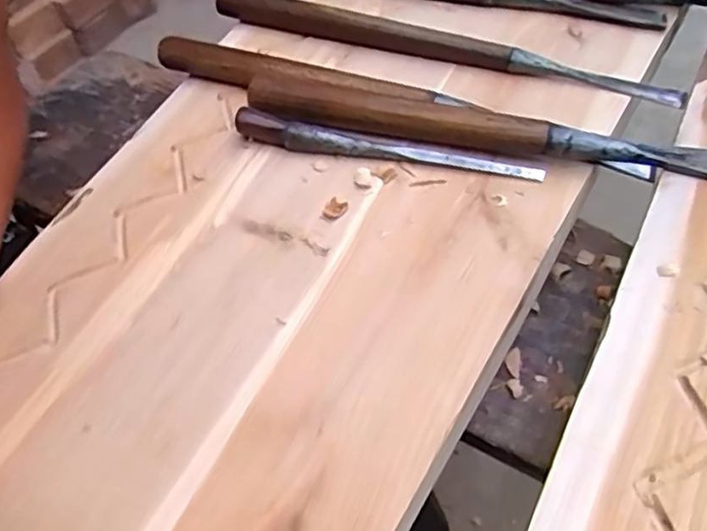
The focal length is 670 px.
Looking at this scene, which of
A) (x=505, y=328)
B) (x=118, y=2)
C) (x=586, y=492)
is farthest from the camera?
(x=118, y=2)

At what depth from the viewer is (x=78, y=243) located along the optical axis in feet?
0.990

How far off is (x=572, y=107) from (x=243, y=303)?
0.206 meters

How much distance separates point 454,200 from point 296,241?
0.074m

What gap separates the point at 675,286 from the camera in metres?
0.258

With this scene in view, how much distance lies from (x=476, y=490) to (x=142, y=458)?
645mm

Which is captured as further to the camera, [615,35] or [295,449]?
[615,35]

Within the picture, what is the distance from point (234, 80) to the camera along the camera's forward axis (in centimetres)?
35.0

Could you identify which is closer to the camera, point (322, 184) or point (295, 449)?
point (295, 449)

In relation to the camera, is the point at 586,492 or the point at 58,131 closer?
the point at 586,492

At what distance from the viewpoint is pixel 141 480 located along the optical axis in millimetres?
233

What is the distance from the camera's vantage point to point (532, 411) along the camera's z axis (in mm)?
301

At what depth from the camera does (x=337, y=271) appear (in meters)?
0.283

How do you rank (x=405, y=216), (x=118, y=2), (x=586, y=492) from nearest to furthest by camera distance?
(x=586, y=492) → (x=405, y=216) → (x=118, y=2)

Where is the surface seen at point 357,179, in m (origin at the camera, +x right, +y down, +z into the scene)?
(0.002, -0.040, 0.310)

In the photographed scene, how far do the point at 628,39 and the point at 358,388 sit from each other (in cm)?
26.0

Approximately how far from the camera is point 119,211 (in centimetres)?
30.8

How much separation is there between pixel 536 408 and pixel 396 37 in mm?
206

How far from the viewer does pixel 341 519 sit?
22.3 cm

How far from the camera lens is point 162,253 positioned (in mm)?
293

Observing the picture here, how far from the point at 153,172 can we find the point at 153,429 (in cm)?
13.6

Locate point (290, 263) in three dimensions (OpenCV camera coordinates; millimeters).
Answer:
(-27, -1, 287)

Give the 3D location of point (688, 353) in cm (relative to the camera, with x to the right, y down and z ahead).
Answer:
(12.2, 3.2, 24.1)
